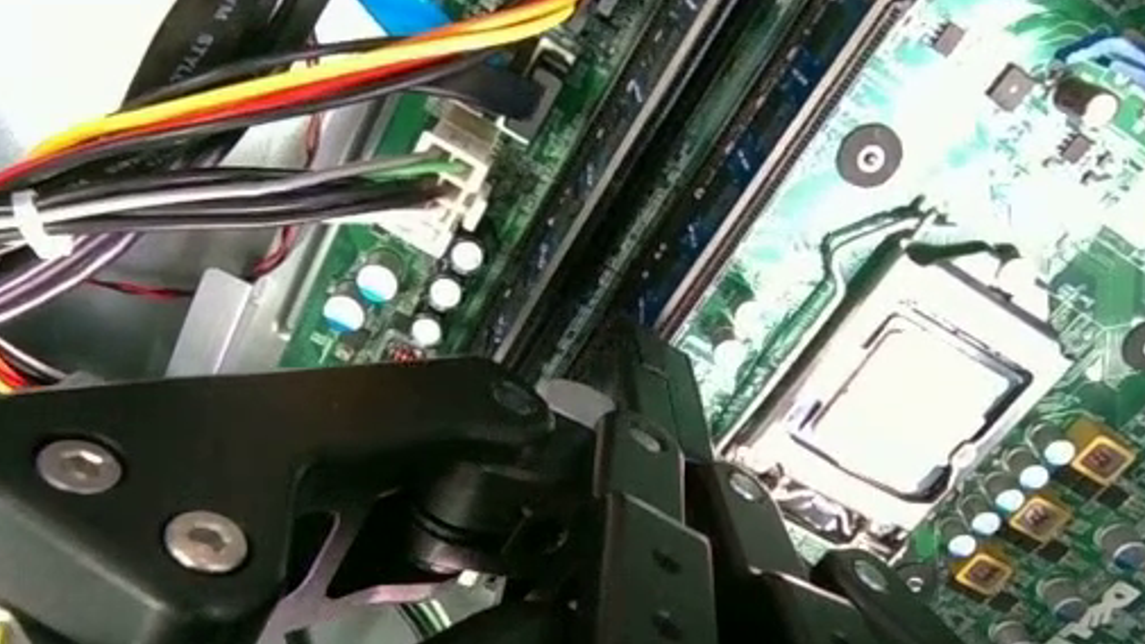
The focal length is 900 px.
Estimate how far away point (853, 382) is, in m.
0.184
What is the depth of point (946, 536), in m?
0.204
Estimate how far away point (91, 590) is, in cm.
6.6
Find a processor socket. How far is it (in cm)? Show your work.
Pixel: (926, 366)
Edge pixels: (824, 496), (990, 289)
Apparent size = √((990 - 824)² + (496 - 289)²) = 265 px
Physical size ≈ 5.5 cm
Distance from the camera = focal length · physical size / apparent size = 900 · 5.5 / 265 = 18.7 cm
